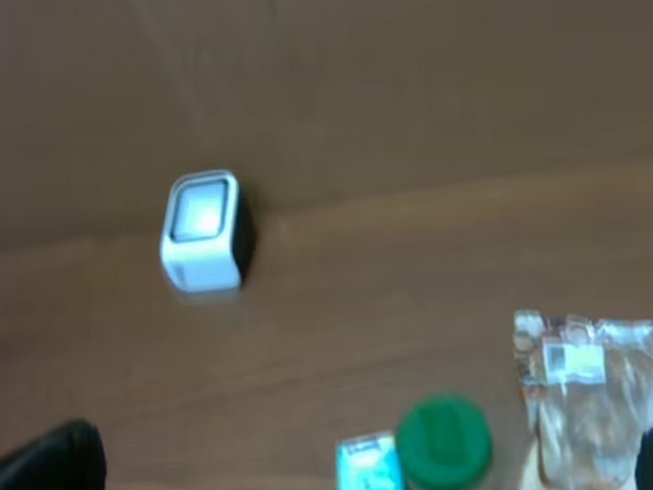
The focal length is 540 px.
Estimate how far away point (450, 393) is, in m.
0.476
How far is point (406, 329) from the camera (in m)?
0.539
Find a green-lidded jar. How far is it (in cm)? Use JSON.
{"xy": [444, 439], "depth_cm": 35.9}
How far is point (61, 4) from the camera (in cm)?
55.8
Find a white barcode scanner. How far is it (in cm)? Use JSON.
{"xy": [210, 231], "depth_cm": 61.9}
